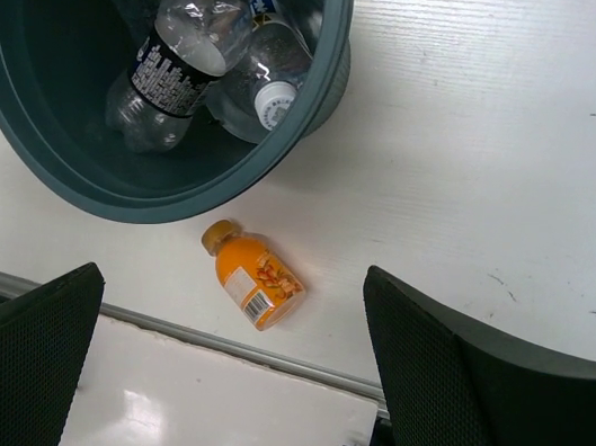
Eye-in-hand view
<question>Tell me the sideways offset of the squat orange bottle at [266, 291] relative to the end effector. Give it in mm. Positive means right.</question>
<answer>21</answer>
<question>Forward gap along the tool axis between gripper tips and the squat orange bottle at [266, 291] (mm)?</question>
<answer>136</answer>
